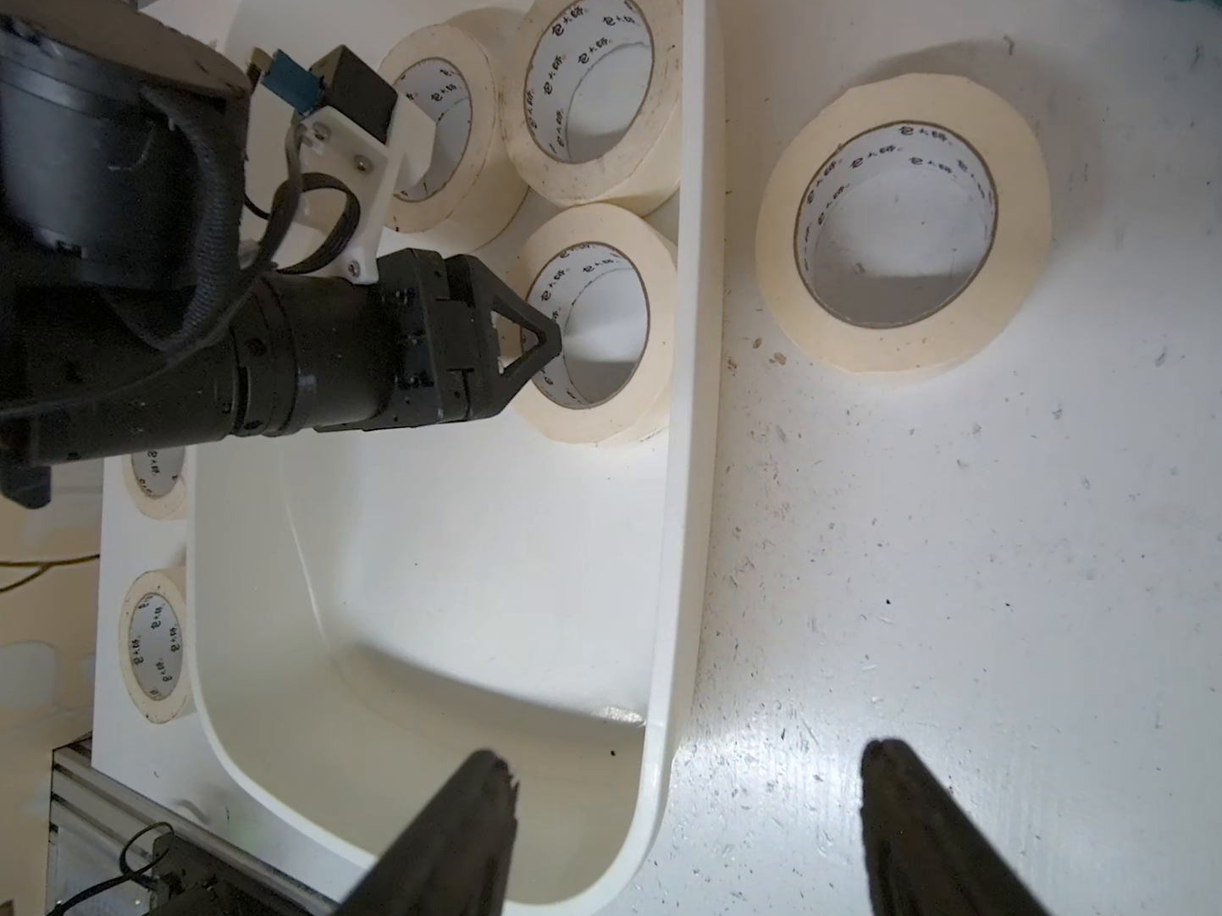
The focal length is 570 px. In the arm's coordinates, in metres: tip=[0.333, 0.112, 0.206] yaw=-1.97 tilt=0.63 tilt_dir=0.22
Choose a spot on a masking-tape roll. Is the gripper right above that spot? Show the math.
Masking-tape roll: pixel (915, 134)
Going straight down, the gripper lands at: (842, 595)
Error right in the picture ≈ 0.034 m
Error up in the picture ≈ 0.188 m
Picture right, in the arm's axes = (cos(yaw), sin(yaw)) = (cos(-1.97), sin(-1.97)) = (-0.389, -0.921)
Picture up, in the arm's axes = (-sin(yaw), cos(yaw)) = (0.921, -0.389)
Move = error right * picture right + error up * picture up = 0.034 * (-0.389, -0.921) + 0.188 * (0.921, -0.389) = (0.160, -0.104) m
New position = tip + move = (0.333, 0.112) + (0.160, -0.104) = (0.493, 0.008) m
Distance to move = sqrt(0.160^2 + (-0.104)^2) = 0.191 m
Lined up (within 0.02 m)? 0.191 >= 0.02, so no
